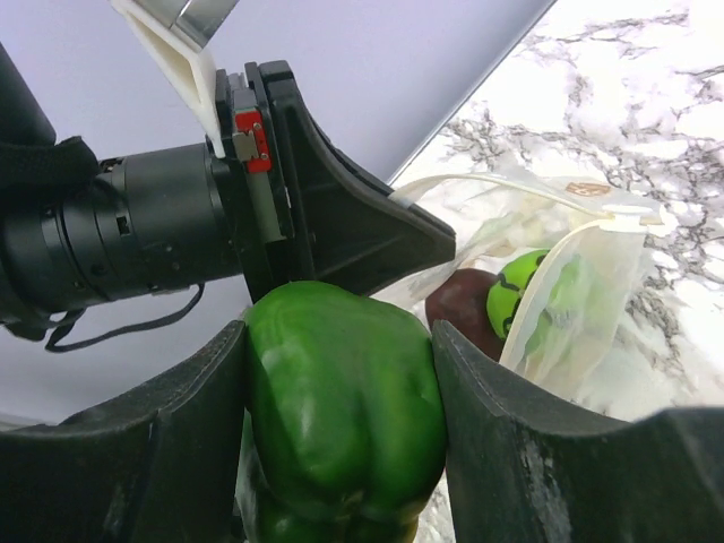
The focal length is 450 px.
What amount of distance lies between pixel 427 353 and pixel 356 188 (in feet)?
0.264

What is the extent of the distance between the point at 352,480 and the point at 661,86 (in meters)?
0.457

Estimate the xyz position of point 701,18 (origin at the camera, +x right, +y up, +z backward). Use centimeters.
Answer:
(30.7, 23.3, -40.1)

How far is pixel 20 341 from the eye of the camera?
53.9 centimetres

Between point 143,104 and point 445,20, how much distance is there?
36.8 cm

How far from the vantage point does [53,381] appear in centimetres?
59.1

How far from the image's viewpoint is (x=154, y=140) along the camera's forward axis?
1.584ft

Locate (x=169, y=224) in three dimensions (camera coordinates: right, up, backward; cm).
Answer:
(-7.2, 1.8, -16.2)

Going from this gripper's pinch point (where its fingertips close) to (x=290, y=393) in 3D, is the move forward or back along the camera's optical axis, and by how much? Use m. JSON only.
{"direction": "back", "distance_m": 0.044}

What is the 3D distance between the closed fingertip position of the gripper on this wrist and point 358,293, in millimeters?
67

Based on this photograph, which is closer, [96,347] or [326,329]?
[326,329]

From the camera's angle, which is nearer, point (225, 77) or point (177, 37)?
point (177, 37)

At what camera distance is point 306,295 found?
0.432 feet

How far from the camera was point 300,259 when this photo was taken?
0.593 feet

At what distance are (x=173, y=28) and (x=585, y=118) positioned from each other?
0.424m

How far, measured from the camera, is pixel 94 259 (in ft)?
0.524

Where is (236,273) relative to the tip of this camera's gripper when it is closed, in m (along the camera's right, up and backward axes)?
(-0.047, 0.020, -0.036)

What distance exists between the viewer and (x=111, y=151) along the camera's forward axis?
18.49 inches

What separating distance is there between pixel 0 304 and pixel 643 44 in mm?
539

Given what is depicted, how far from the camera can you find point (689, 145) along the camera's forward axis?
0.359 meters

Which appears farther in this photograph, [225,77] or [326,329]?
[225,77]

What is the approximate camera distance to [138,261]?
165mm

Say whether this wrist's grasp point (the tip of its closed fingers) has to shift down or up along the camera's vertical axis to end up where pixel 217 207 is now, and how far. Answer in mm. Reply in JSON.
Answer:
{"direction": "up", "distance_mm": 44}

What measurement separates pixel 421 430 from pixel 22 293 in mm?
150

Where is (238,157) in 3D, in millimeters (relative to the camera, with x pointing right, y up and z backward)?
(-41, 38, -143)

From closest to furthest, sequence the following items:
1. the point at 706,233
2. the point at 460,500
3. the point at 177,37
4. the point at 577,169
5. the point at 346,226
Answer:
the point at 460,500
the point at 177,37
the point at 346,226
the point at 706,233
the point at 577,169

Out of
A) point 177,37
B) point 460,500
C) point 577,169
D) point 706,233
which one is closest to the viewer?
point 460,500
